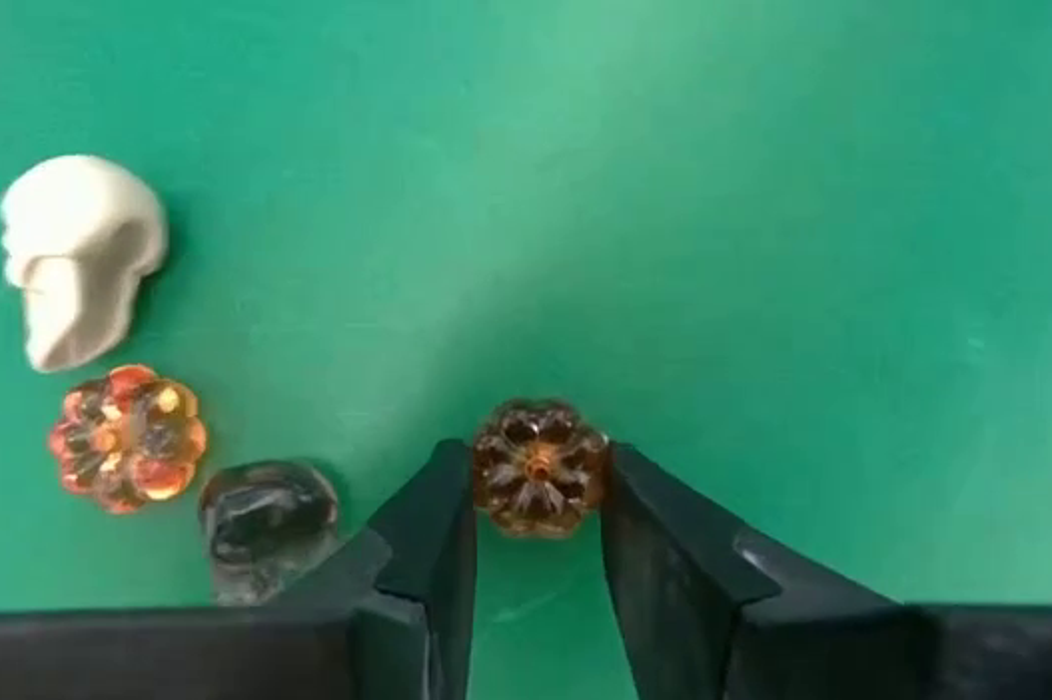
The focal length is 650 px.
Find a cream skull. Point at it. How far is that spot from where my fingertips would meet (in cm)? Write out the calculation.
Where the fingertips would meet: at (539, 478), depth ≈ 11.0 cm
Cream skull: at (84, 226), depth ≈ 9.2 cm
Forward = object depth - fingertip depth = 9.2 - 11.0 = -1.8 cm
Right of the fingertips ≈ -6.7 cm
Down from the fingertips ≈ -3.9 cm
Straight-line distance = sqrt(forward^2 + right^2 + down^2) = sqrt((-1.8)^2 + (-6.7)^2 + (-3.9)^2) = 8.0 cm
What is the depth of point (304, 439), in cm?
10.7
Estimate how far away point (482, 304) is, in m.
0.109
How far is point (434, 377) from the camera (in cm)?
10.8
